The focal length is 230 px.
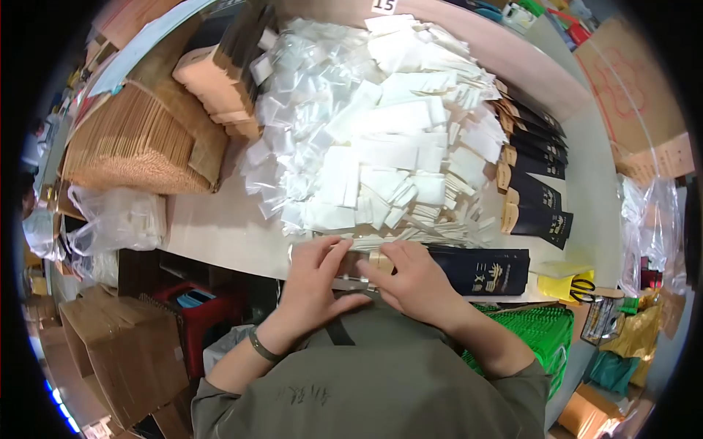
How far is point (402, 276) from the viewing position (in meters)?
0.296

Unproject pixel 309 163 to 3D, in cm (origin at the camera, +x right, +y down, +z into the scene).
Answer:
(-8.6, -12.4, 38.3)

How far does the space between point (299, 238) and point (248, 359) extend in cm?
23.6

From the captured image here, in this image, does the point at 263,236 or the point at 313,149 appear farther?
the point at 263,236

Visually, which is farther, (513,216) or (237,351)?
(513,216)

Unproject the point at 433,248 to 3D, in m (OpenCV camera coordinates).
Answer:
(0.129, 0.028, 0.371)

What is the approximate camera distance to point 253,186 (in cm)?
40.2

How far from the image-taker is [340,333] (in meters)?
0.304

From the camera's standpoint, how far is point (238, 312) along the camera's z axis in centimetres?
86.3

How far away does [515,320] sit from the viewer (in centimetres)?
66.7

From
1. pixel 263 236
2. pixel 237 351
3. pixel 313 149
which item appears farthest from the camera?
pixel 263 236

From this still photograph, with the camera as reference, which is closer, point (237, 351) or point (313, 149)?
point (237, 351)

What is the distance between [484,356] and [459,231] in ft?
0.738

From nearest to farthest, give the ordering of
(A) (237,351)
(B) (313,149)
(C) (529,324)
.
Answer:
1. (A) (237,351)
2. (B) (313,149)
3. (C) (529,324)

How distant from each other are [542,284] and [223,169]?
0.807 m

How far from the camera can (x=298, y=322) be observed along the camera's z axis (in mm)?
279

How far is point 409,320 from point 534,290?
37.7 cm

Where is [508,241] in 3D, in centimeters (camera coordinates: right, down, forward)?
(34.3, 2.1, 42.8)

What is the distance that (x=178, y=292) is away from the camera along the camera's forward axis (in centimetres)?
72.1

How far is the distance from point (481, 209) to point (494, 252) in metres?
0.114

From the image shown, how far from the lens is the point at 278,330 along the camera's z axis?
280 mm

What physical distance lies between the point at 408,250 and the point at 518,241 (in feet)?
1.094

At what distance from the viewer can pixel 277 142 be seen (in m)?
0.368
